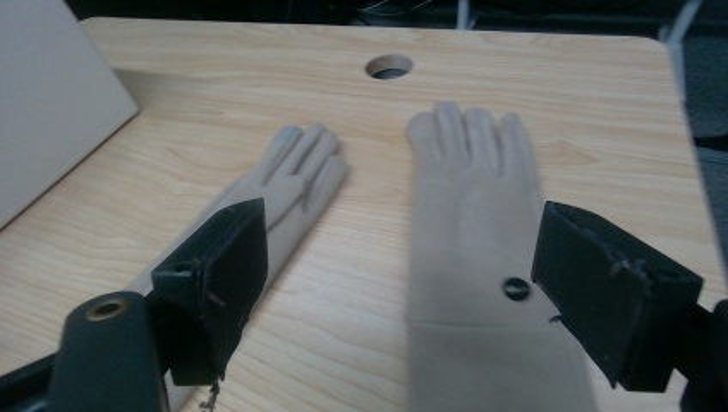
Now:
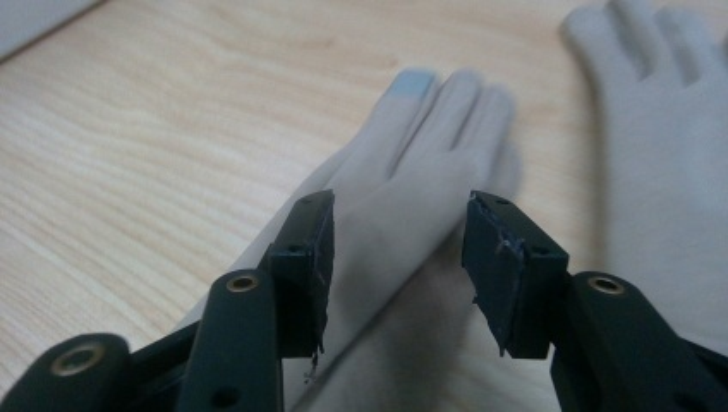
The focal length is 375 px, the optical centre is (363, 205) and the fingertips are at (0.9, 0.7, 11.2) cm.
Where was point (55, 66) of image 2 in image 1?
[57, 213]
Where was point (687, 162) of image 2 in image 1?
[459, 220]
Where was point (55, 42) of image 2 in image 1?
[55, 194]
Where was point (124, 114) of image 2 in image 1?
[110, 241]
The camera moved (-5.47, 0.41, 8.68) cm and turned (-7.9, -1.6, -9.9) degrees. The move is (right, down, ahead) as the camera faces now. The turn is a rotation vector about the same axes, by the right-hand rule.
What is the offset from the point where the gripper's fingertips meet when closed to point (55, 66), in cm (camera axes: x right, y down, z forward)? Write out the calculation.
In image 1: (57, 213)
Lens distortion: small
With the camera's turn undone = (57, 213) rotated by (7.9, 1.6, 9.9) degrees = (77, 110)
Parallax in y = 110 − 66 = 44 px
Pixels from centre = 110 − 205 = -95 px
Depth = (focal length × move down − pixels from centre × move ahead) ÷ parallax = (375 × 0.41 − (-95) × 8.68) ÷ 44 = (153.75 − (-824.6)) ÷ 44 = 978.35 ÷ 44 = 22.2 cm
Right of the camera ≈ -18.4 cm
Down from the camera ≈ -8.4 cm
Offset = (right, down, depth) − fingertips = (-18.4, -8.4, 22.2) − (0.9, 0.7, 11.2) = (-19.3, -9.1, 11.0) cm
Between the fingers? no
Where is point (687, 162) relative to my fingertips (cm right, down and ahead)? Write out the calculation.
In image 1: (459, 220)
Lens distortion: small
With the camera's turn undone = (459, 220) rotated by (7.9, 1.6, 9.9) degrees = (471, 186)
Parallax in x = 471 − 687 = -216 px
Pixels from centre = 471 − 363 = 108 px
Depth = (focal length × move right − pixels from centre × move ahead) ÷ parallax = (375 × (-5.47) − 108 × 8.68) ÷ (-216) = (-2051.25 − 937.44) ÷ (-216) = -2988.69 ÷ (-216) = 13.8 cm
Right of the camera ≈ 12.1 cm
Down from the camera ≈ -1.6 cm
Offset = (right, down, depth) − fingertips = (12.1, -1.6, 13.8) − (0.9, 0.7, 11.2) = (11.2, -2.3, 2.6) cm
Between the fingers? no
